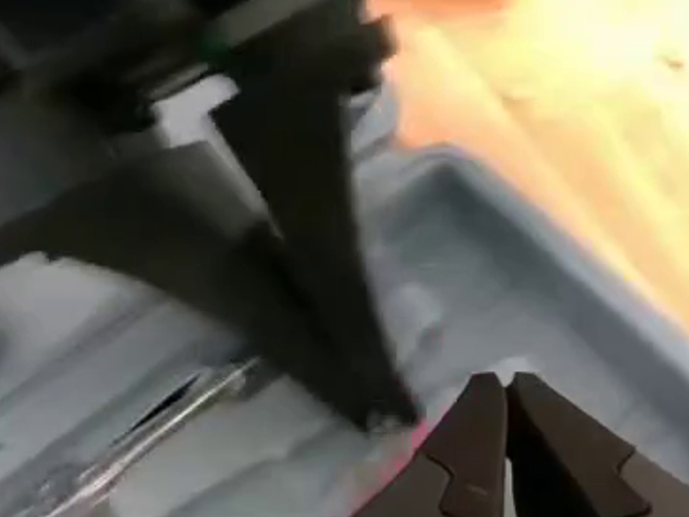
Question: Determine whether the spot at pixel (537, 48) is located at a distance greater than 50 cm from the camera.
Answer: Nope

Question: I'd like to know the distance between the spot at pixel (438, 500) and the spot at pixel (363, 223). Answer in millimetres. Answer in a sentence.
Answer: Measured point to point, the spot at pixel (438, 500) and the spot at pixel (363, 223) are 116 mm apart.

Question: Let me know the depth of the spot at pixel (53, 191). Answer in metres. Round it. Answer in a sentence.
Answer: Seen from the camera, the spot at pixel (53, 191) lies at a depth of 0.12 m.

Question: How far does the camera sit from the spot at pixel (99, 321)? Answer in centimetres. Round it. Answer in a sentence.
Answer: Looking through the camera, the spot at pixel (99, 321) is about 16 cm away.

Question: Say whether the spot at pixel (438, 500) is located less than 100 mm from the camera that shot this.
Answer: Yep

